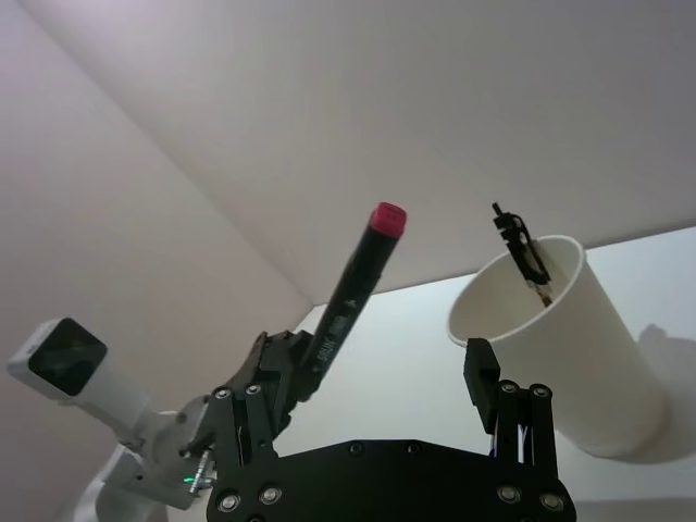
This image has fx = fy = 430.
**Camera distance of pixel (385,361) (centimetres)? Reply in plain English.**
I'd estimate 55.7 centimeters.

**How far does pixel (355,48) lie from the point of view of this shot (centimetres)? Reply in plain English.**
The camera is 43.6 centimeters from pixel (355,48).

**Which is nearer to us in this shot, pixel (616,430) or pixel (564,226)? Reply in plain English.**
Looks like pixel (616,430).

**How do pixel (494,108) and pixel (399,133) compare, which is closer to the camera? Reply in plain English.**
The closer one is pixel (494,108).

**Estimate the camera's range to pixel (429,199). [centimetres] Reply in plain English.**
Maybe 53.3 centimeters.

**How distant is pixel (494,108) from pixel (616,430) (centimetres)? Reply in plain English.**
28.0 centimeters

